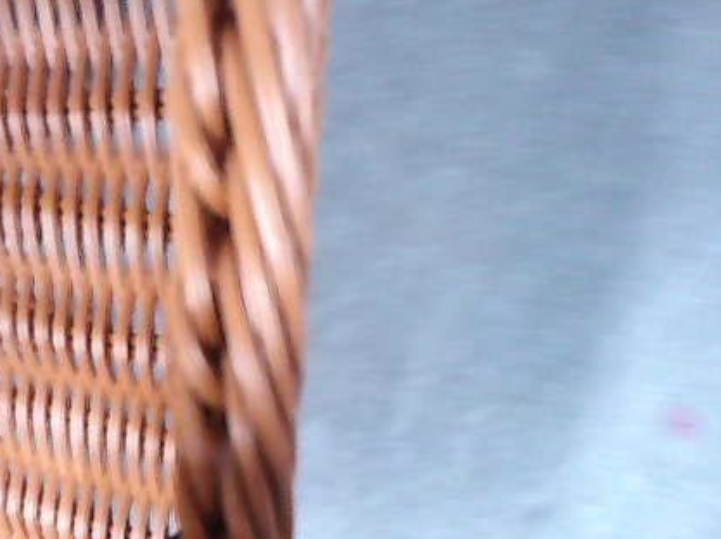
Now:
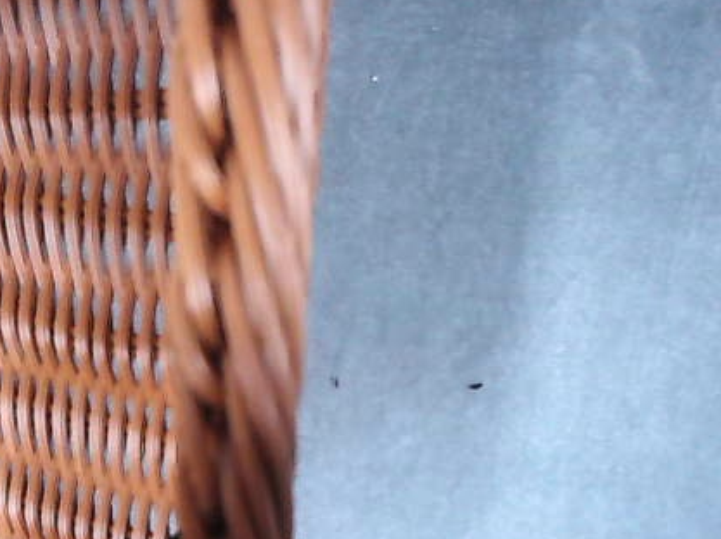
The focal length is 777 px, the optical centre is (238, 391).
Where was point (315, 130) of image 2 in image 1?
moved
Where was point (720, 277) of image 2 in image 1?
out of view
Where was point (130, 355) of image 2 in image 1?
moved
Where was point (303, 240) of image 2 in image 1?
moved
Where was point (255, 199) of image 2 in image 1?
moved
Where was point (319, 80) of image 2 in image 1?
moved
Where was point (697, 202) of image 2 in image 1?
out of view
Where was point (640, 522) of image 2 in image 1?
out of view
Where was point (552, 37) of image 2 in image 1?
out of view
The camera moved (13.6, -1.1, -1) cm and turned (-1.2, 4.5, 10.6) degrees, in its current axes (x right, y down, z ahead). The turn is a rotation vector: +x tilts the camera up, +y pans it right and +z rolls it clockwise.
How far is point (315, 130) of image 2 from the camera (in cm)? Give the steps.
In image 1: it moved, so can't triangulate
Estimated depth ≈ 8.4 cm
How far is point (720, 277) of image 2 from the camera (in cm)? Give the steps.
In image 1: out of view, so can't triangulate
Estimated depth ≈ 28.9 cm
